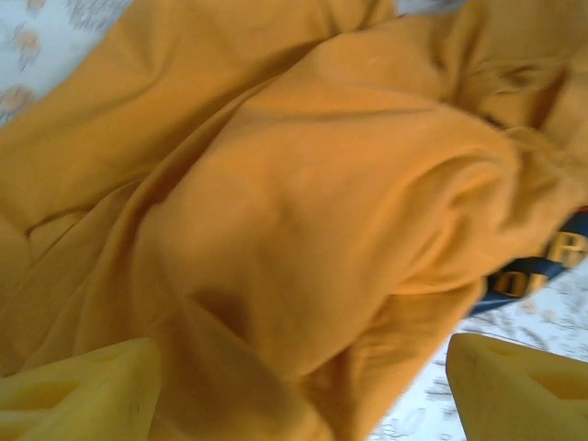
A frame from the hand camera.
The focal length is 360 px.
**How far is the cloth located at (274, 190) from the end of the gripper fingers in cm?**
approximately 8.1 cm

